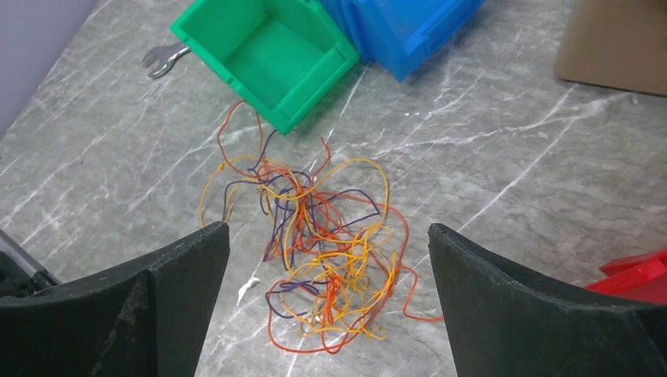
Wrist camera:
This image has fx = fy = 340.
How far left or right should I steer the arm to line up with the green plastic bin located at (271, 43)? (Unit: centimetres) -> left: 8.3
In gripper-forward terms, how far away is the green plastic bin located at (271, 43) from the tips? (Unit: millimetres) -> 343
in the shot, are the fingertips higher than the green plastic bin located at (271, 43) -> no
